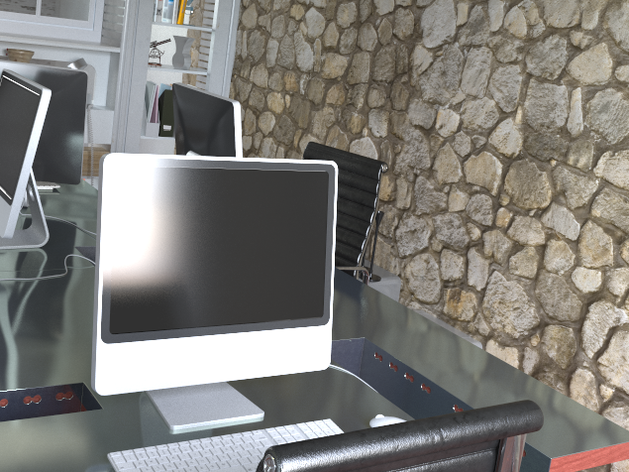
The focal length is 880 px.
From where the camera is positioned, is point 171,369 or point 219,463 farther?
point 171,369

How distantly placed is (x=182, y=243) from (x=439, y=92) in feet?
7.23

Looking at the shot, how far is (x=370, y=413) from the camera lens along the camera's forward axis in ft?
5.88

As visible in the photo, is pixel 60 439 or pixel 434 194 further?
pixel 434 194

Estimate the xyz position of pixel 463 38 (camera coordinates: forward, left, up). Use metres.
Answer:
(3.44, -0.59, 0.79)

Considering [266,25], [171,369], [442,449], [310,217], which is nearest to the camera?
[442,449]

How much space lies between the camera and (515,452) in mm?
1212

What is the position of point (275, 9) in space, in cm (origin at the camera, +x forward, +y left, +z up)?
(470, 21, 123)

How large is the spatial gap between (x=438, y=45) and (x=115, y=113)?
2055mm

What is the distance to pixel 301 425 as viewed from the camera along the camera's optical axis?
166 centimetres

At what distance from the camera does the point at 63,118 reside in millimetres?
3010

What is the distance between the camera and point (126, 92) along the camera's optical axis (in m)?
4.82

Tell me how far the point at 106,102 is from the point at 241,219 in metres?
3.58

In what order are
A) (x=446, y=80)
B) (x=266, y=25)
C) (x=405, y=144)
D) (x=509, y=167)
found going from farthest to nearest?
(x=266, y=25) → (x=405, y=144) → (x=446, y=80) → (x=509, y=167)

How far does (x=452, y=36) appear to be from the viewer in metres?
3.50

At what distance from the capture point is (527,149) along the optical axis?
10.4 ft

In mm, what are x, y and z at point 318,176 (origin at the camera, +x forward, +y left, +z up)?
(1730, -8, 119)

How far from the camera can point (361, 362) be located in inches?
87.6

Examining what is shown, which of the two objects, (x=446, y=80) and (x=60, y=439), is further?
(x=446, y=80)

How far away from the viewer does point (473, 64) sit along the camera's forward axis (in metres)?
3.38

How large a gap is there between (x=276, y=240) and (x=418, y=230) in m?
2.07

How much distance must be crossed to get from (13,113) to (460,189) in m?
1.75

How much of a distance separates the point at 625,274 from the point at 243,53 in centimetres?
287
